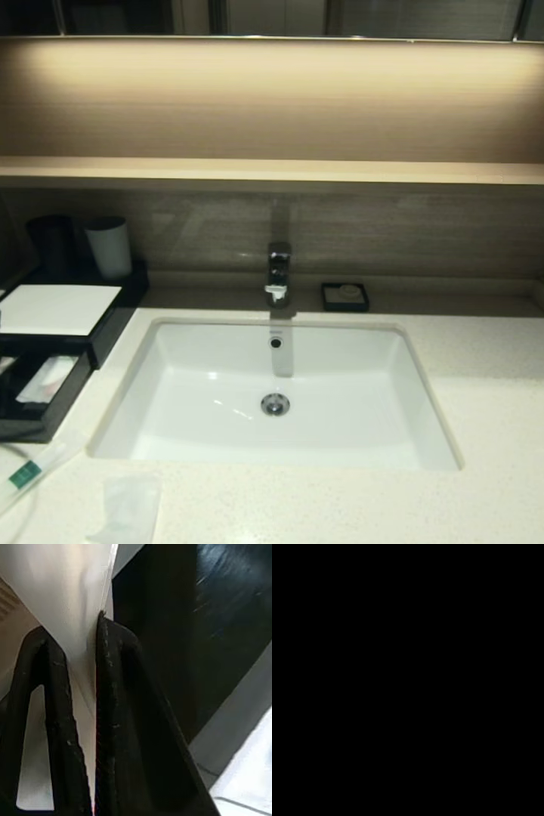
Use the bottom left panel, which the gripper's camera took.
Between the point at (209, 648) and the point at (2, 626), the one closer to the camera is the point at (2, 626).
When the point at (212, 707) and the point at (2, 666) are compared by distance to the camera, the closer is the point at (2, 666).
The camera is separated from the point at (183, 584) by 6.5 inches.
The segment joining the point at (2, 666) and the point at (2, 626) has a length of 0.5 inches.
Measured in 3D, the distance from the point at (10, 610) to the point at (212, 707) is 3.0 inches.
The point at (10, 610) lies at roughly 5.6 inches from the camera.
